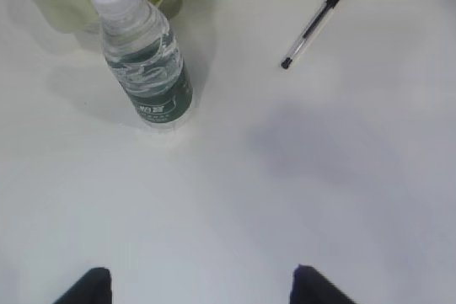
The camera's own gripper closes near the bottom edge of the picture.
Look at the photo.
The bottle at (147, 63) — how much sideways and how much up or down to line up? Use cm. Just the number. Count right and down as positive. -> [-3.8, -4.9]
How far left or right of the fingertips is the loose pen at (308, 33)? Use cm. Just the number. Use signs: + is right. -> 11.4
How much more forward travel do the fingers need to be level with the bottle at (147, 63)? Use cm. Just the number. -> 22.2
Does the robot need to move its hand up or down, as its camera sees things, to point at the loose pen at (308, 33)? -> up
What is the distance between the camera and the loose pen at (308, 33)? Use cm. Just the number. -> 43.0
